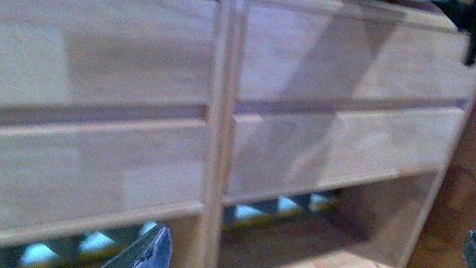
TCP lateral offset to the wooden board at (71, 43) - left: 232 mm
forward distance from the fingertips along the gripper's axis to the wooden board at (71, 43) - 321 mm
